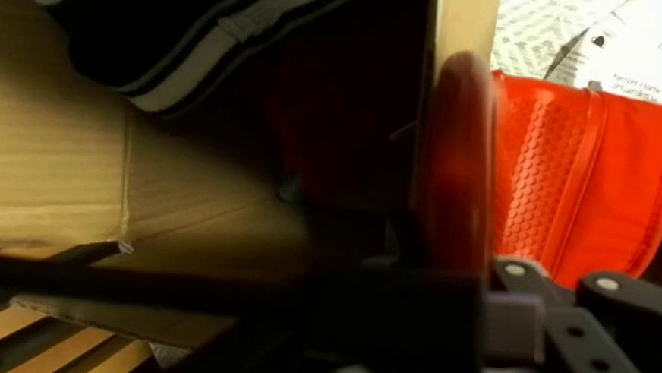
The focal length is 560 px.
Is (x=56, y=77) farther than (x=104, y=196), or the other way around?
(x=104, y=196)

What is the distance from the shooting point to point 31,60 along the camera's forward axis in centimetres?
25.7

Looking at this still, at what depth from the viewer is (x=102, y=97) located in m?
0.287

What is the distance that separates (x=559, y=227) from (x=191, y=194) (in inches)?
8.45

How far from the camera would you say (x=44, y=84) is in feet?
0.863

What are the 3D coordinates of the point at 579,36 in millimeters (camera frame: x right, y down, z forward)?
(178, -108, 399)

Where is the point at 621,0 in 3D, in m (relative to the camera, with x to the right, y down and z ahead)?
(0.202, -0.130, 0.389)

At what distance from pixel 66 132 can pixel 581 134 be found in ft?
0.876

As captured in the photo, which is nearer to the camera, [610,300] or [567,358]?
[567,358]

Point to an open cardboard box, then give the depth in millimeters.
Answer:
(31,123), 263 millimeters

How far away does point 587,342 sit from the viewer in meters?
0.094

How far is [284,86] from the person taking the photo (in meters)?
0.341

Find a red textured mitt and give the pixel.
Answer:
(460, 161)

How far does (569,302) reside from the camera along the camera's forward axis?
0.121m

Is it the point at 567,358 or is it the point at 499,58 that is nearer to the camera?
the point at 567,358

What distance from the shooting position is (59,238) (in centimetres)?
28.1

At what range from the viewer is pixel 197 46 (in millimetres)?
254

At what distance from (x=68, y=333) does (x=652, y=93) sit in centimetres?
65.7

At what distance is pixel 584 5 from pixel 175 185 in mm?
307
